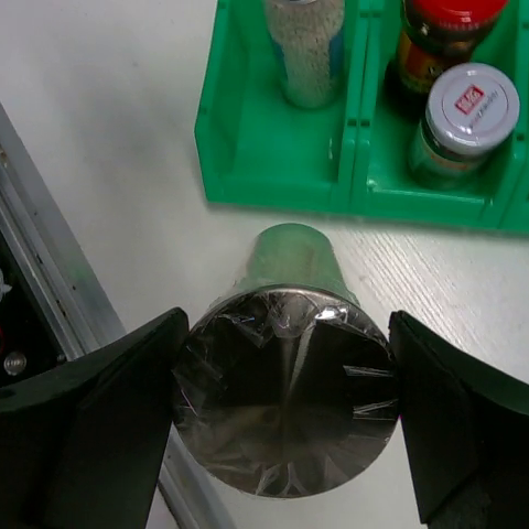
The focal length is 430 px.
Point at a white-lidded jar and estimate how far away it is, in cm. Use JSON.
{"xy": [473, 110], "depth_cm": 28.8}
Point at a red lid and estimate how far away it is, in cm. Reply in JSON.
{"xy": [455, 17], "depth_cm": 25.7}
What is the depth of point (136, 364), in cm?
10.3
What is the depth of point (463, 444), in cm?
8.1
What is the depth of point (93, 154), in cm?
40.9
